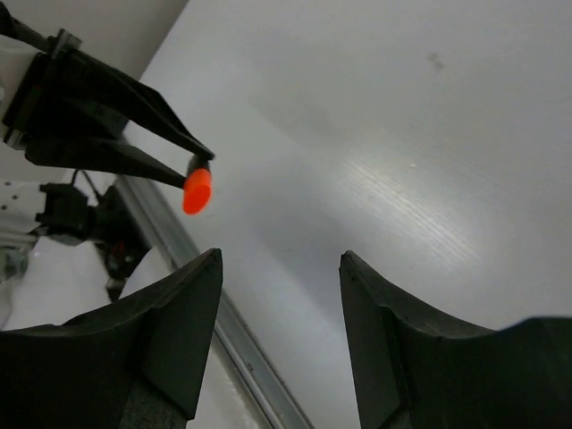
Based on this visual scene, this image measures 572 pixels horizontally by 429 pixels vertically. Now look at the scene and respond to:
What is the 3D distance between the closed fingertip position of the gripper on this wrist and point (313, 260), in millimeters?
272

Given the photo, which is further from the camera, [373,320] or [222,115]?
[222,115]

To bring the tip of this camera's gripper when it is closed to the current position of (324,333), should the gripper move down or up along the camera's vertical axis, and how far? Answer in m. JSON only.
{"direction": "down", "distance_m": 0.116}

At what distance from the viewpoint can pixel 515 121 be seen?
13.02 inches

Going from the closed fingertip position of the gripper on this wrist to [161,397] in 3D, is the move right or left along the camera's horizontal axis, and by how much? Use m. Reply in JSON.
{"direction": "left", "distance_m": 0.026}

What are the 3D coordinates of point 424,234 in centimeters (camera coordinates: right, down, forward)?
(13.2, 2.3, 35.3)

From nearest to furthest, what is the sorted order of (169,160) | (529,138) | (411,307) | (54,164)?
(411,307)
(54,164)
(529,138)
(169,160)

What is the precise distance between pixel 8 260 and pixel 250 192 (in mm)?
702

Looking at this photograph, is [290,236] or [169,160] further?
[169,160]

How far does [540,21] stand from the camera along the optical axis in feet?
1.109

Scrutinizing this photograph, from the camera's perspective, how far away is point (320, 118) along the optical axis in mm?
458

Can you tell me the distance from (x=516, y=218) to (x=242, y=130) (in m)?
0.379

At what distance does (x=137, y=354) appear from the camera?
7.1cm

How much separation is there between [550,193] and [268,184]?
12.40 inches

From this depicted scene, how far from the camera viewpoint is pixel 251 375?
434mm

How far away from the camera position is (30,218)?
49.3cm

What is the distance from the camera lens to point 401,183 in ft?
1.241

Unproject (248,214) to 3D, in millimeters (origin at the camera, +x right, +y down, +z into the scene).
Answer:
(-64, 3, 491)

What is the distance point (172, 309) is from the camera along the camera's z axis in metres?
0.091

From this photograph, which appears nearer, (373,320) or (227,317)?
(373,320)

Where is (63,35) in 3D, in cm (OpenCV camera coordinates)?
(-13.8, -10.6, 20.7)

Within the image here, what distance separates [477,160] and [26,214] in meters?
0.578

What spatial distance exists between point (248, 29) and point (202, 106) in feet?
0.492

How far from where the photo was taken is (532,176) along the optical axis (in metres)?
0.313

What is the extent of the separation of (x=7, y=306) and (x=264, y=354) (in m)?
0.763

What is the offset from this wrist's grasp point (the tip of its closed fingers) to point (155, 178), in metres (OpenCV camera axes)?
(-0.102, -0.045, 0.125)

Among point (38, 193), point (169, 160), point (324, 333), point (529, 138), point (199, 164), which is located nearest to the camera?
point (199, 164)
